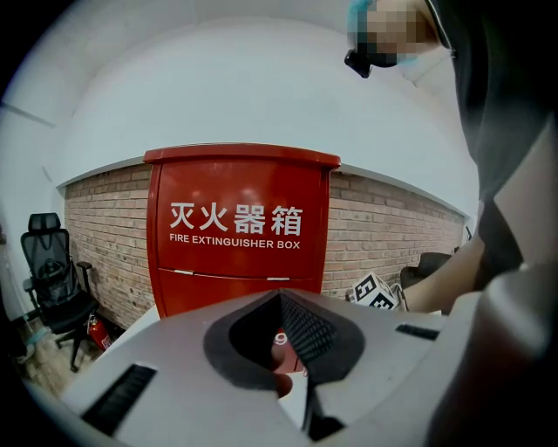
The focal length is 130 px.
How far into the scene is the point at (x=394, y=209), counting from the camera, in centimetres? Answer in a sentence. The depth of the point at (x=394, y=209) is 71.8 centimetres.
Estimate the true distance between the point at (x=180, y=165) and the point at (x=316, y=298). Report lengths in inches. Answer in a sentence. Measured point to point, the point at (x=180, y=165) and the point at (x=316, y=298) are 10.5 inches apart.
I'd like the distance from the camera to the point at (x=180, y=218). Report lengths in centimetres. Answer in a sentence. Looking through the camera, the point at (x=180, y=218) is about 18.9 centimetres away.
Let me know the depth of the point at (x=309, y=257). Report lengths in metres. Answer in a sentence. From the viewpoint of this photo, the point at (x=309, y=257) is 0.216 metres away.
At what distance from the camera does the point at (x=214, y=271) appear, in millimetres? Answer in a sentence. The distance between the lens and the point at (x=214, y=271) is 200 millimetres.
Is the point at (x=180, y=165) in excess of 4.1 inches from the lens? yes
